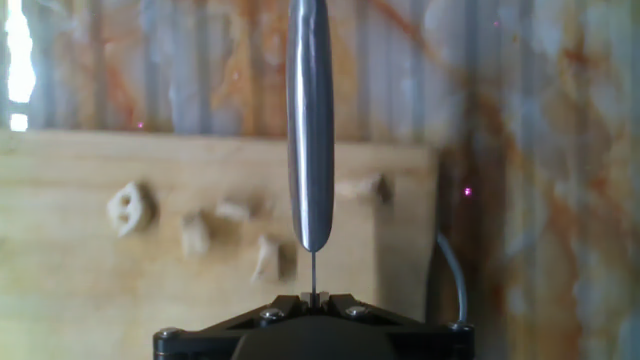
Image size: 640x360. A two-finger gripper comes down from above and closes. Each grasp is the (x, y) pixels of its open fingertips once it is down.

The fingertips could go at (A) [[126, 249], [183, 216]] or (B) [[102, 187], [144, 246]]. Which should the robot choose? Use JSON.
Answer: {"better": "B", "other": "slips"}

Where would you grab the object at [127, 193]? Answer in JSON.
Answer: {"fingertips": [[103, 225], [161, 193]]}

